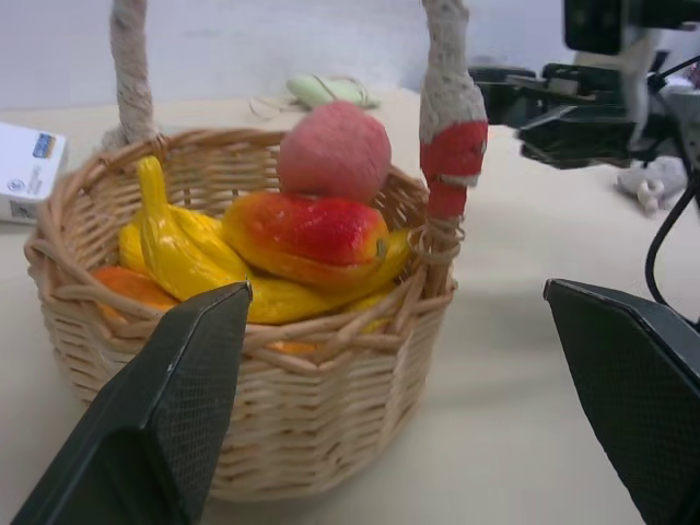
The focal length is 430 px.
Input: Which is the more distant of the spot at pixel (177, 430) and the spot at pixel (654, 66)?
Output: spot at pixel (654, 66)
Input: Need the farther of the spot at pixel (159, 342) and the spot at pixel (34, 267) from the camera.
Output: spot at pixel (34, 267)
Input: At what distance from the camera does the spot at pixel (678, 412) appear? Measure in cm. Just the number.
Output: 6.1
Input: Tell me if the spot at pixel (132, 270) is beyond 10 cm from the camera. (yes/no)
Output: Yes.
